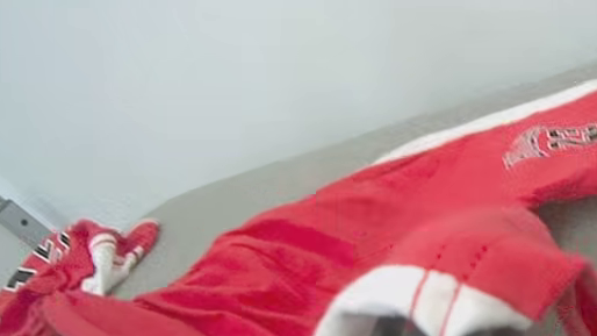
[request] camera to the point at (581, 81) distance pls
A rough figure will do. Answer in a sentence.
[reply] The range from the camera to the point at (581, 81) is 15 inches.
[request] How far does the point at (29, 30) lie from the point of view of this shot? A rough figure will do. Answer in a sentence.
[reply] The camera depth at the point at (29, 30) is 35 inches.
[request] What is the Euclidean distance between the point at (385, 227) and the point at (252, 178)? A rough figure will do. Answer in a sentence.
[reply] A string stretched from the point at (385, 227) to the point at (252, 178) would measure 11 inches.
